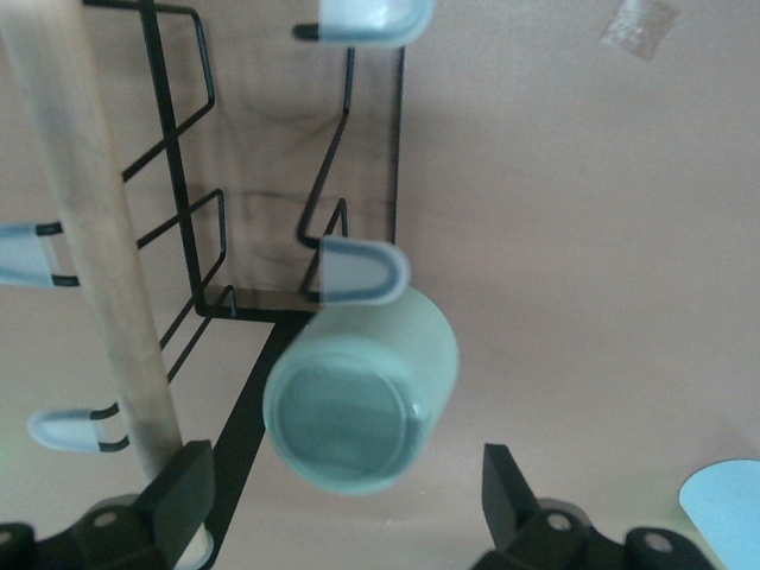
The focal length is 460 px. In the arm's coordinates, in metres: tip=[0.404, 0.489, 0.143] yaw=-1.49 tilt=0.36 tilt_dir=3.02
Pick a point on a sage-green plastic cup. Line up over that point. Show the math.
Sage-green plastic cup: pixel (358, 392)
Spot straight below the gripper: (355, 437)
Error right in the picture ≈ 0.000 m
Error up in the picture ≈ 0.017 m
Picture right, in the arm's axes = (cos(yaw), sin(yaw)) = (cos(-1.49), sin(-1.49)) = (0.081, -0.997)
Picture up, in the arm's axes = (-sin(yaw), cos(yaw)) = (0.997, 0.081)
Move = error right * picture right + error up * picture up = 0.000 * (0.081, -0.997) + 0.017 * (0.997, 0.081) = (0.017, 0.001) m
Goal = tip + move = (0.404, 0.489) + (0.017, 0.001) = (0.421, 0.490) m
Length of the move = sqrt(0.017^2 + 0.001^2) = 0.017 m
Lined up before moving (within 0.02 m)? 0.017 < 0.02, so yes
